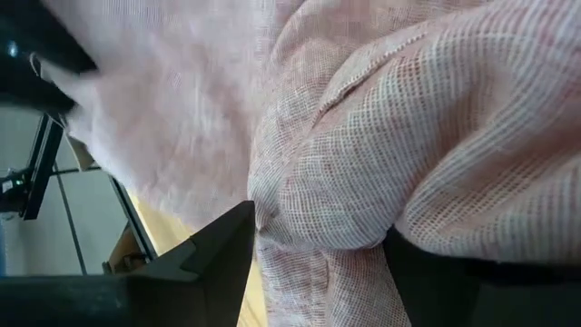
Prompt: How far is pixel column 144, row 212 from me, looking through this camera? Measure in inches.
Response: About 11.9in

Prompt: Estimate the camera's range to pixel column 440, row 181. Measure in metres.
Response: About 0.064m

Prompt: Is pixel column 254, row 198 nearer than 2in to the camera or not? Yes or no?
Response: No

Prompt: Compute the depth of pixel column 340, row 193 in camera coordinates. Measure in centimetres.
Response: About 7.8cm

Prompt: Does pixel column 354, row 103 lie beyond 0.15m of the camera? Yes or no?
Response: No

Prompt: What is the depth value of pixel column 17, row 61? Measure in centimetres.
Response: About 16.9cm

